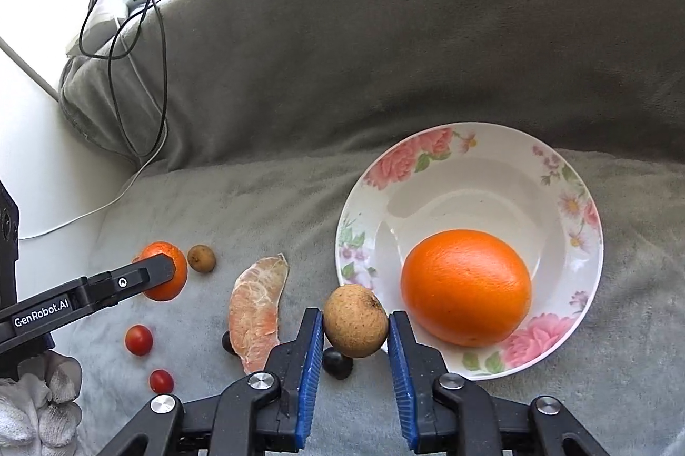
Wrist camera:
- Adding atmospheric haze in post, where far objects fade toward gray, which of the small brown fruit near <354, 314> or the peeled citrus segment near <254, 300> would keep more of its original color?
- the small brown fruit
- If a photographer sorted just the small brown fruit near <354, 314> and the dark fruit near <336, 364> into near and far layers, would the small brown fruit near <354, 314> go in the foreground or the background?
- the foreground
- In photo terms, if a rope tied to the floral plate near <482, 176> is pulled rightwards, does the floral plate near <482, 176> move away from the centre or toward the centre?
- away from the centre
